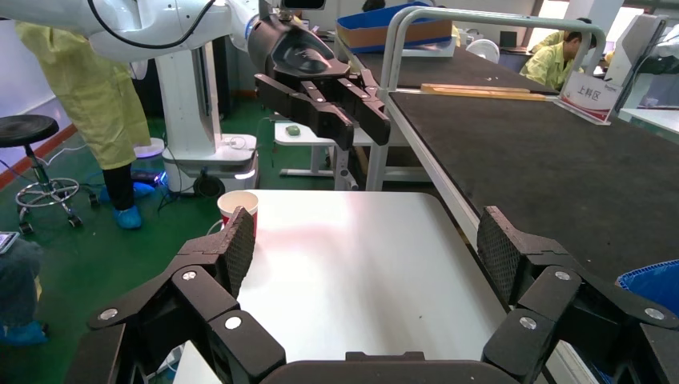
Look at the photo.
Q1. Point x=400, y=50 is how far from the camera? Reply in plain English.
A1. Roughly 1.094 meters from the viewpoint.

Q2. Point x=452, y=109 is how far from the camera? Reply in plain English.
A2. Roughly 1.014 meters from the viewpoint.

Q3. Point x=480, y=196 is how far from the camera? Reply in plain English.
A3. Roughly 0.600 meters from the viewpoint.

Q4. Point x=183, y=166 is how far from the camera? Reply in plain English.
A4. Roughly 2.186 meters from the viewpoint.

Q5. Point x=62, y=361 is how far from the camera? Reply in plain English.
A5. Roughly 1.300 meters from the viewpoint.

